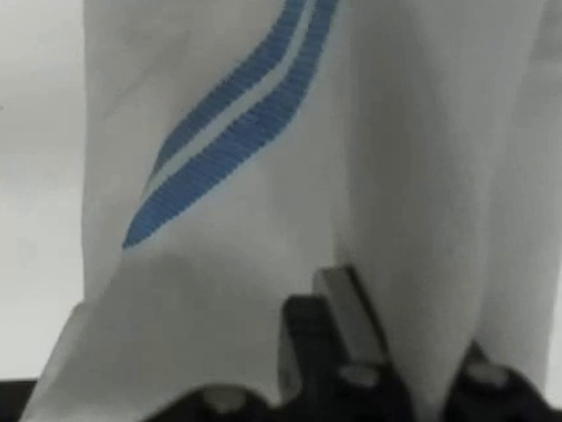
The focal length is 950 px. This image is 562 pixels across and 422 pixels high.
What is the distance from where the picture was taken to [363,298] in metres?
0.160

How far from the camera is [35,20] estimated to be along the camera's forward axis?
0.474m

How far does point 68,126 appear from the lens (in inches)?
19.79

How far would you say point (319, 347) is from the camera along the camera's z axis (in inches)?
5.83

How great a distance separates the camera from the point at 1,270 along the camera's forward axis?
1.752 ft

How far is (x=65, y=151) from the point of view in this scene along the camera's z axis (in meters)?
0.508

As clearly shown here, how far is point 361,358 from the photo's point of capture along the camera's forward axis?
13.9 centimetres

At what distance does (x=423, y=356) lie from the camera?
14.0 centimetres

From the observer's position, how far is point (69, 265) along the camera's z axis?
1.773ft
